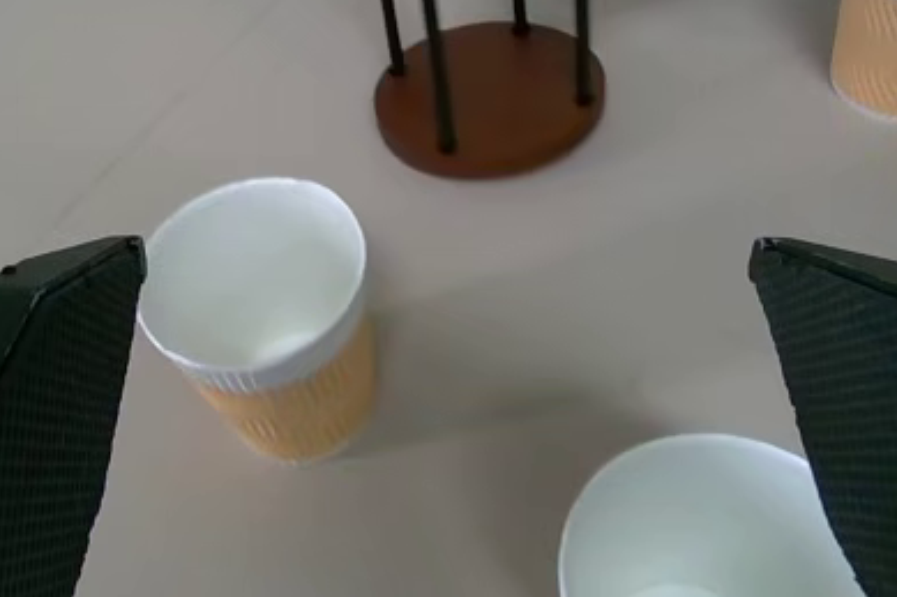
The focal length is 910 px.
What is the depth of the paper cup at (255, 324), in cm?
31.1
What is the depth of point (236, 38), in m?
0.499
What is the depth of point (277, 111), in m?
0.455
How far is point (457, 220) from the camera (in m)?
0.389
